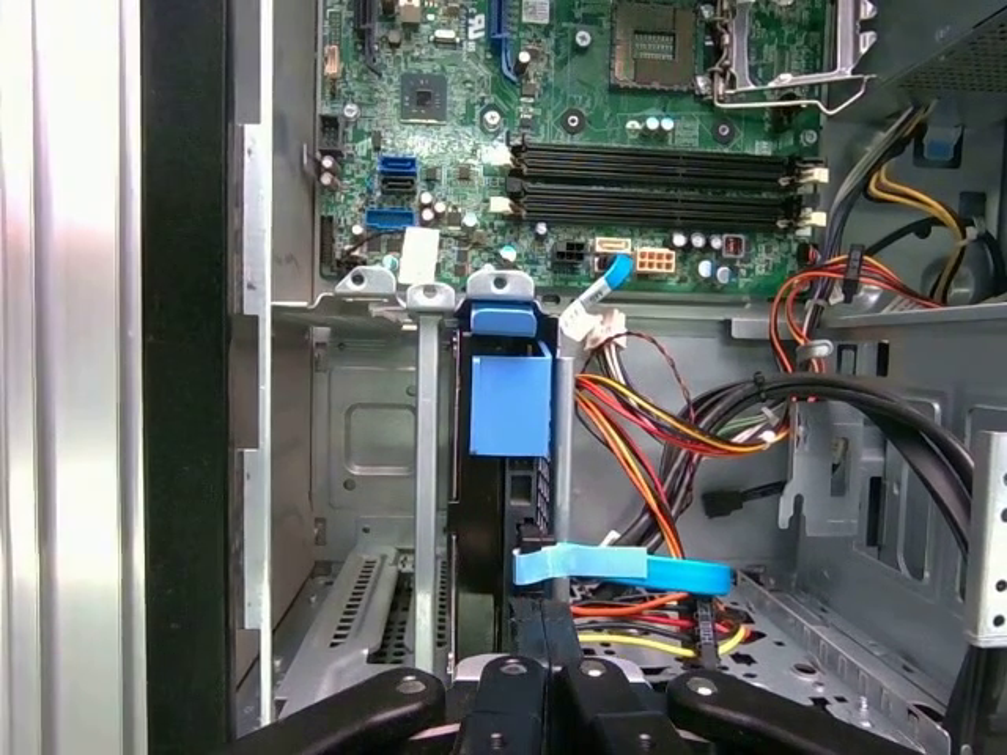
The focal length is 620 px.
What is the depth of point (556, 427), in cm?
17.0
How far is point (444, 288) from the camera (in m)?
0.159
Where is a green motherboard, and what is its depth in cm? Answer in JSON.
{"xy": [438, 85], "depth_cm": 29.1}
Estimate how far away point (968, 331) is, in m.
0.214
